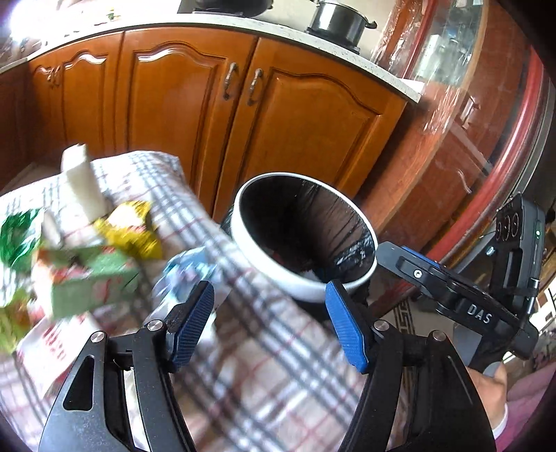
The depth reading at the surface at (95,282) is 0.110 metres.
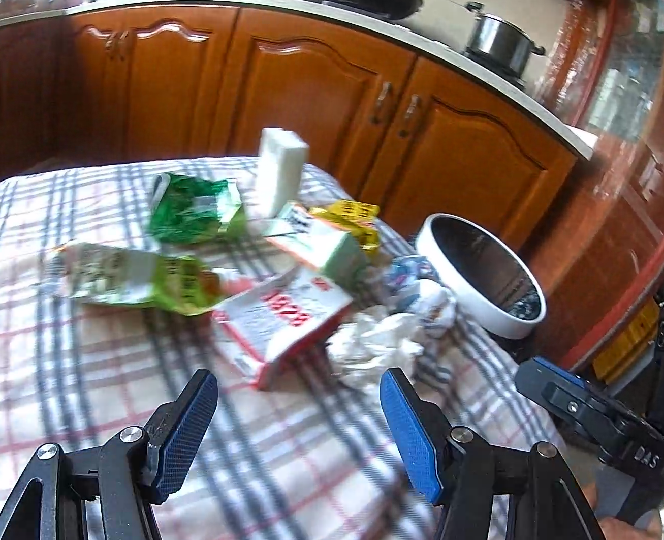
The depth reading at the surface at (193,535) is 0.094 metres.
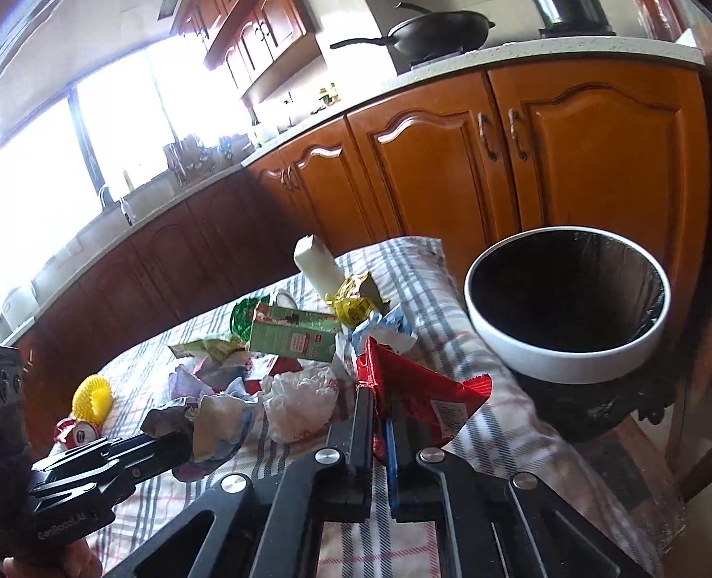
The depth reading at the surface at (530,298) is 0.324 metres.
